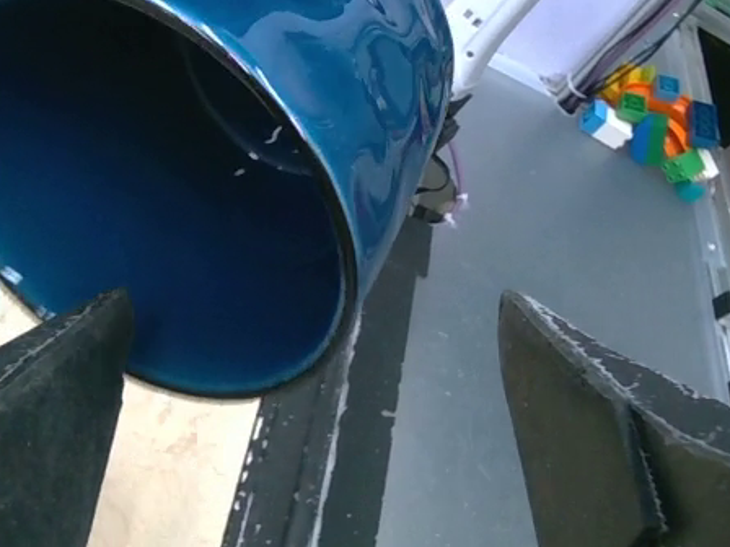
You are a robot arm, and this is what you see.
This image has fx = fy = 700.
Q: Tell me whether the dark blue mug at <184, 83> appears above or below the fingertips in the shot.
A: above
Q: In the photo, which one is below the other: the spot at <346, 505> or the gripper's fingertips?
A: the spot at <346, 505>
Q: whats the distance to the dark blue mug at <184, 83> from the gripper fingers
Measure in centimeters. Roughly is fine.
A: 7 centimeters
